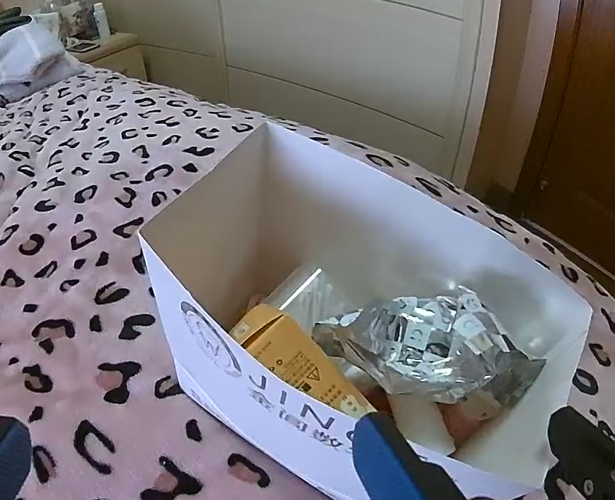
Q1. The spot at pixel (282,98) and the spot at pixel (149,426): which one is nearer to the camera?
a) the spot at pixel (282,98) b) the spot at pixel (149,426)
A1. b

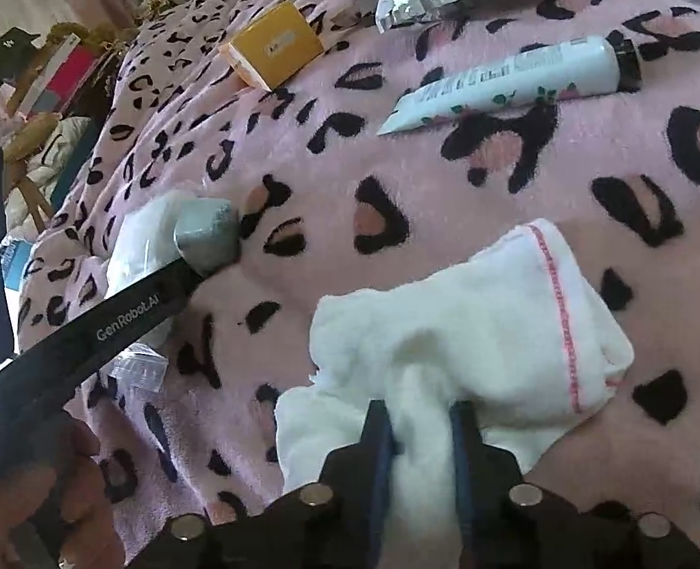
Q2. The spot at pixel (481,544) and the spot at pixel (526,219): which one is nearer to the camera?
a) the spot at pixel (481,544) b) the spot at pixel (526,219)
A2. a

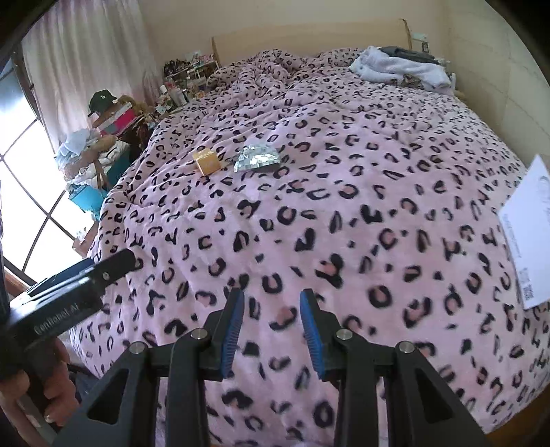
Q3. The spot at pixel (173,192) and the spot at pixel (147,90): which one is nearer to the camera?
a) the spot at pixel (173,192) b) the spot at pixel (147,90)
A3. a

